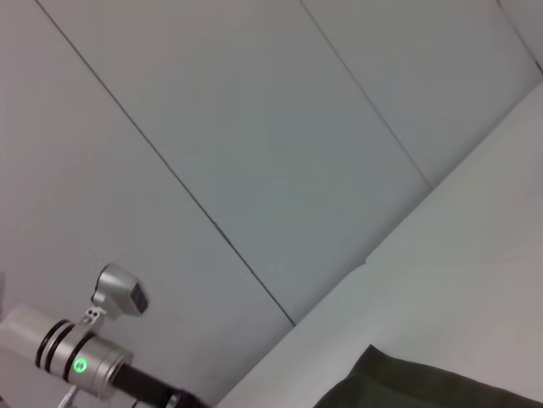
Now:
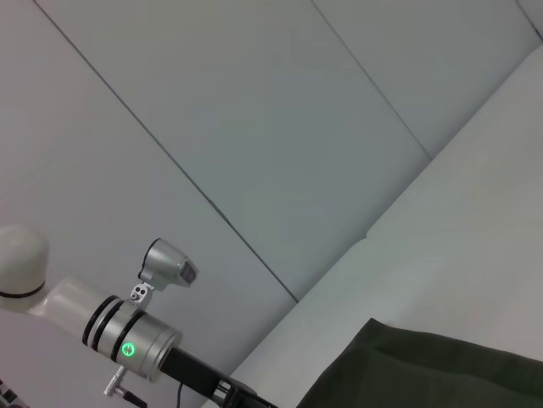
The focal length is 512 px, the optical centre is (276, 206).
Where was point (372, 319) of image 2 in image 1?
[371, 345]
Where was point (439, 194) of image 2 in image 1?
[439, 224]
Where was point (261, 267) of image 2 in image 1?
[261, 288]
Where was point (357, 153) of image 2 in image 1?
[359, 179]
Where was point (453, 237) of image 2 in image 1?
[451, 269]
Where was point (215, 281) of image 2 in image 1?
[214, 301]
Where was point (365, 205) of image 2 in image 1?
[365, 231]
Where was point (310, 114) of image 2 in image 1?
[315, 139]
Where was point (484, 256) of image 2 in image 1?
[482, 290]
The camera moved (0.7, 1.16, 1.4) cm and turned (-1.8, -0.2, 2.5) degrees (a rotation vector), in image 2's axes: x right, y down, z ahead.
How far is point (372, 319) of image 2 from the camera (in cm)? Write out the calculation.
Same point in image 1: (371, 345)
Lens distortion: small
Without the rotation = (371, 345) rotated by (1.8, 0.2, -2.5) degrees = (378, 324)
Shift in x = 378 − 372 = 6 px, too small to triangulate
Depth by eye ≈ 62.3 cm
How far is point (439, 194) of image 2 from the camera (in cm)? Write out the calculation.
Same point in image 1: (439, 224)
Lens distortion: small
Without the rotation = (439, 224) rotated by (1.8, 0.2, -2.5) degrees = (441, 201)
Shift in y = 201 − 194 = 7 px, too small to triangulate
Depth by eye ≈ 81.9 cm
